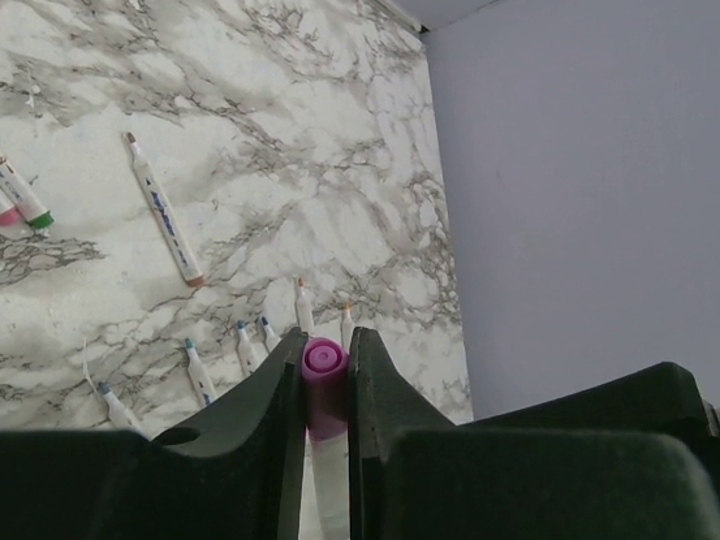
<question>So how much further back is point column 620, row 141 than point column 150, row 43, then? (in inches)</question>
<answer>12.8in.</answer>
<question>Straight-line distance, point column 482, row 336 to point column 620, row 141? (in inches)</question>
<answer>13.3in.</answer>
<question>From where this photo was taken, how far away is point column 297, row 17? (in inches)</question>
<answer>20.6in.</answer>
<question>How far apart, point to point, are point column 643, row 40 and point column 297, row 17? (in inches)</question>
<answer>18.3in.</answer>
<question>Say the depth of point column 317, row 78. (in inches)</question>
<answer>21.1in.</answer>
